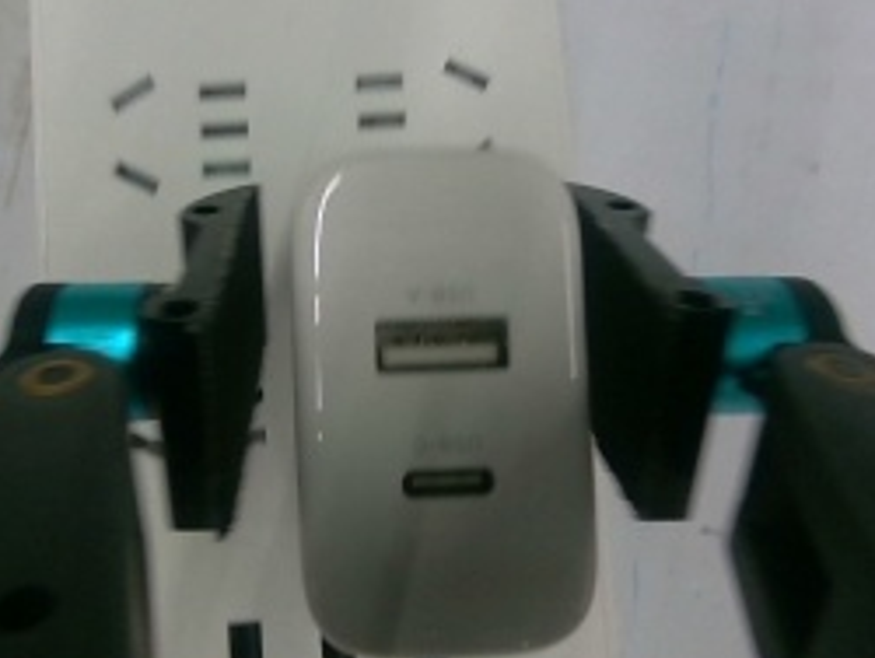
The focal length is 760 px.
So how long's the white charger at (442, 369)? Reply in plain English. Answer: Taking its longest dimension, the white charger at (442, 369) measures about 57 millimeters.
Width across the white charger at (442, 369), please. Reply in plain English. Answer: The width of the white charger at (442, 369) is 33 millimeters.
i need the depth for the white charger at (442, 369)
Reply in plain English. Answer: The white charger at (442, 369) appears at a camera distance of 88 millimeters.
